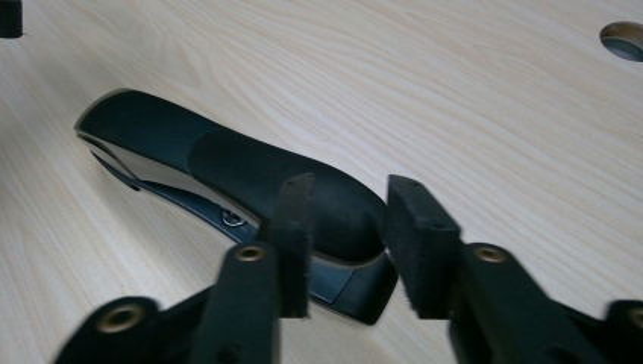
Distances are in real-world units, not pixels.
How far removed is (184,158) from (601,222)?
24.9 cm

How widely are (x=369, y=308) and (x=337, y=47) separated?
0.738ft

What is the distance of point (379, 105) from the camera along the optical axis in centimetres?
26.6

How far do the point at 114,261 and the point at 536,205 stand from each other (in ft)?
0.94

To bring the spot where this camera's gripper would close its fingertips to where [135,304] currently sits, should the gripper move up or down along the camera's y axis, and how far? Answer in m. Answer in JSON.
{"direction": "down", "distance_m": 0.017}

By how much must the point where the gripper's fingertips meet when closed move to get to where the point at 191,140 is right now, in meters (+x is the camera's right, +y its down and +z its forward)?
(-0.065, -0.024, 0.030)

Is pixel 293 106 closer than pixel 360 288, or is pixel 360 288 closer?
pixel 360 288

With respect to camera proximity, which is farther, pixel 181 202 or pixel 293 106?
pixel 293 106

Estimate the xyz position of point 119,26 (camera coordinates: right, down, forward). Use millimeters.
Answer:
(-211, -162, 342)

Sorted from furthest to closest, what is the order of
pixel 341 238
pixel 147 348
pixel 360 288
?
pixel 360 288 > pixel 341 238 > pixel 147 348

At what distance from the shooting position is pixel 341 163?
24.4 cm

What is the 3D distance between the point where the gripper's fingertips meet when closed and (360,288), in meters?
0.10

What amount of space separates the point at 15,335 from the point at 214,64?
0.24m

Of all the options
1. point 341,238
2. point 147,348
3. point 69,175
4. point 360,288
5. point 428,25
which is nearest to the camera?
point 147,348

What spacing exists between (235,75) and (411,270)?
264mm

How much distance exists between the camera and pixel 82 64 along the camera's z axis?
0.32 metres

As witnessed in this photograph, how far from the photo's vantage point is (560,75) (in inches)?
10.50

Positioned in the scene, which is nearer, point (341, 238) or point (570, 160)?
point (341, 238)

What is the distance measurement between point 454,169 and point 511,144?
49mm

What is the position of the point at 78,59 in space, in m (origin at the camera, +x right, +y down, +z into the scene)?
(-0.239, -0.120, 0.322)

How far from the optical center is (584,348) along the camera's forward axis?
0.05 meters

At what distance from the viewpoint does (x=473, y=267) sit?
6.7 cm

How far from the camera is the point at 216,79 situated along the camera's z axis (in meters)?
0.29

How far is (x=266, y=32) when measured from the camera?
31.8cm

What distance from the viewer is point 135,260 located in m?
0.22

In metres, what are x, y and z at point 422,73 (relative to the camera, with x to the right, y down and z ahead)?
(0.086, -0.091, 0.278)

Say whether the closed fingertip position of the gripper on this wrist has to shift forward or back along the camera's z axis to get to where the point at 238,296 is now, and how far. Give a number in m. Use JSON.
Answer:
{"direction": "back", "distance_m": 0.053}
